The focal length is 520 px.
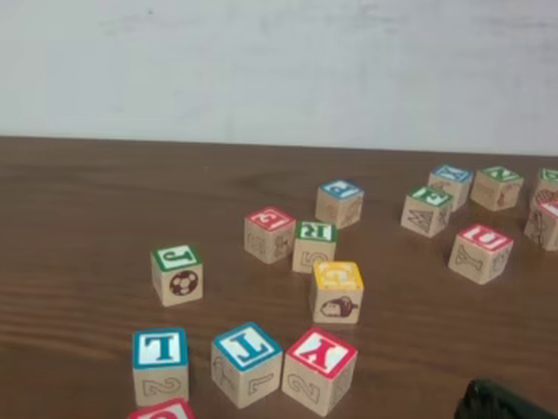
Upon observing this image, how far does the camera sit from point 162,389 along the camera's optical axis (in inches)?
11.00

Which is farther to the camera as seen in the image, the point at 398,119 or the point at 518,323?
the point at 398,119

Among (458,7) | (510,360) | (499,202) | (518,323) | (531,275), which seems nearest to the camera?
(510,360)

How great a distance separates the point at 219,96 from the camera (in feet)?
1.970

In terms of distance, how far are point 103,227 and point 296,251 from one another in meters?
0.175

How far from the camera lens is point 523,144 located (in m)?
0.634

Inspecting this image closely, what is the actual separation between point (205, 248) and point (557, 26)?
0.428 m

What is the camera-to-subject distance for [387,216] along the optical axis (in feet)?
1.617

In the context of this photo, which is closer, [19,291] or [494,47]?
[19,291]

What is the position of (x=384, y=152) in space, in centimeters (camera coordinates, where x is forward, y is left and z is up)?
(62.1, -11.7, 6.5)

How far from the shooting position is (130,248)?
1.369 feet

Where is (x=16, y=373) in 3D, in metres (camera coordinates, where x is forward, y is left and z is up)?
(0.294, 0.160, -0.100)

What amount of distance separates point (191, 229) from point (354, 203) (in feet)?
0.471

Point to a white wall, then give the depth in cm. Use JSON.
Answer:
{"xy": [247, 34], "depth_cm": 56.8}

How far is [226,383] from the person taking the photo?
0.959ft

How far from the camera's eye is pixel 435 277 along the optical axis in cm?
41.6

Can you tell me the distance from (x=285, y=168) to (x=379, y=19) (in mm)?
181

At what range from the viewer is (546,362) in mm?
347
